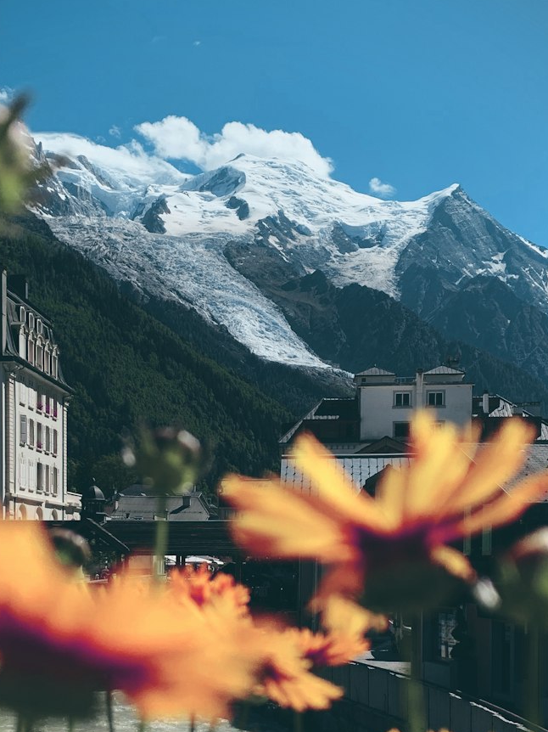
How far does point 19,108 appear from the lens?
981mm

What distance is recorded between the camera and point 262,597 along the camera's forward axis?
124 ft

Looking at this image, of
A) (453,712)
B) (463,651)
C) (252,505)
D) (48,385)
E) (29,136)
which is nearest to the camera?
(252,505)

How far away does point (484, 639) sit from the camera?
70.1ft

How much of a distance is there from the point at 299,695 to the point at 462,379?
222 ft

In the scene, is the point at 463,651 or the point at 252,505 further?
the point at 463,651

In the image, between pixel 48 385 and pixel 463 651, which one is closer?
pixel 463 651

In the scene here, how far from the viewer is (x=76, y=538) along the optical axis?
1149mm

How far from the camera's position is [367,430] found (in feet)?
213

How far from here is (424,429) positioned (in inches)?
29.3

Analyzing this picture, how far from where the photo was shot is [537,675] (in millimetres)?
832

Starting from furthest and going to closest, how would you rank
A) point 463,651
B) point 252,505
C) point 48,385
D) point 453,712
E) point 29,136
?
point 48,385, point 463,651, point 453,712, point 29,136, point 252,505

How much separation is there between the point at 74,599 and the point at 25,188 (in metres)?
0.49

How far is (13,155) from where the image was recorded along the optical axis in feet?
3.11

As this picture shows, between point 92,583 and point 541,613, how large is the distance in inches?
19.9

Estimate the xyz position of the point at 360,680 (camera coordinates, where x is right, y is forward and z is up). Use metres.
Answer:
(1.95, 22.96, -7.14)

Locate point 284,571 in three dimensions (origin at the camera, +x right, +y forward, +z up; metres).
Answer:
(0.37, 36.22, -7.28)

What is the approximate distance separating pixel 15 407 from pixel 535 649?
171 feet

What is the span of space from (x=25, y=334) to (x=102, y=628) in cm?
5386

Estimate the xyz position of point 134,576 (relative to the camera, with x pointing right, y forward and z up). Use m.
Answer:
(-0.14, 1.01, -0.21)

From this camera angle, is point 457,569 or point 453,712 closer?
point 457,569

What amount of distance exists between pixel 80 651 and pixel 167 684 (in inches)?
2.0

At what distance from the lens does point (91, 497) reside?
7.29ft
